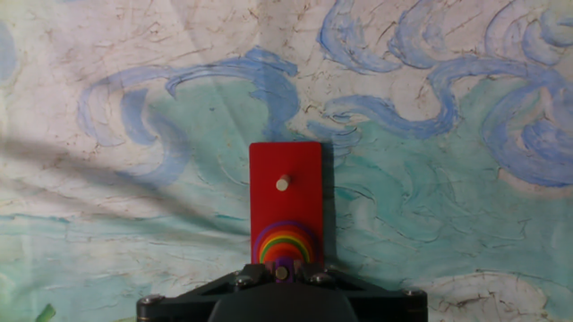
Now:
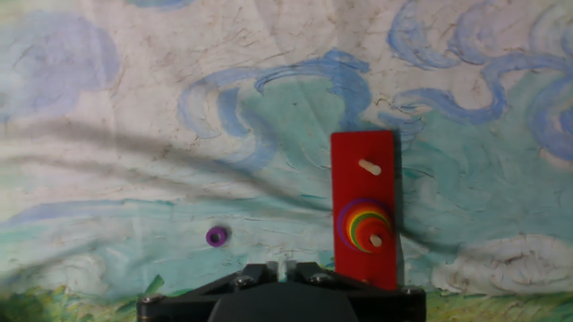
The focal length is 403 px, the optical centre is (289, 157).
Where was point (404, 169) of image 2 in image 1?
[337, 188]
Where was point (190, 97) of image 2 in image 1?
[91, 98]
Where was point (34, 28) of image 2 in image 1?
out of view
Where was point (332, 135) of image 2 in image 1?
[251, 145]
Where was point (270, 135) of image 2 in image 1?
[182, 144]
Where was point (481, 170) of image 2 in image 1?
[428, 192]
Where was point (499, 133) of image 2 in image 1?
[449, 149]
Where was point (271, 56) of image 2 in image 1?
[185, 54]
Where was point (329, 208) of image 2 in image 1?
[248, 232]
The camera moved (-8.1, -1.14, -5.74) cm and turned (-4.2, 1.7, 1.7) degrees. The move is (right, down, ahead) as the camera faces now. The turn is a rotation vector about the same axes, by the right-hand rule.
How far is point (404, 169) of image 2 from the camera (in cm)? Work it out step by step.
Match in image 1: (337, 188)
Lens distortion: small
With the camera's turn undone = (337, 188) rotated by (4.2, -1.7, -1.7) degrees = (325, 157)
Shift in x = 325 − 404 = -79 px
Pixels from centre = 325 − 289 = 36 px
Depth = (focal length × move right − pixels from centre × move ahead) / shift = (403 × (-8.1) − 36 × (-5.74)) / (-79) = (-3264.3 − (-206.64)) / (-79) = -3057.66 / (-79) = 38.7 cm
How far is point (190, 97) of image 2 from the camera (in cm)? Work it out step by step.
Match in image 1: (91, 98)
Lens distortion: small
With the camera's turn undone = (91, 98) rotated by (4.2, -1.7, -1.7) degrees = (71, 73)
Shift in x = 71 − 190 = -119 px
Pixels from centre = 71 − 289 = -218 px
Depth = (focal length × move right − pixels from centre × move ahead) / shift = (403 × (-8.1) − (-218) × (-5.74)) / (-119) = (-3264.3 − 1251.32) / (-119) = -4515.62 / (-119) = 37.9 cm
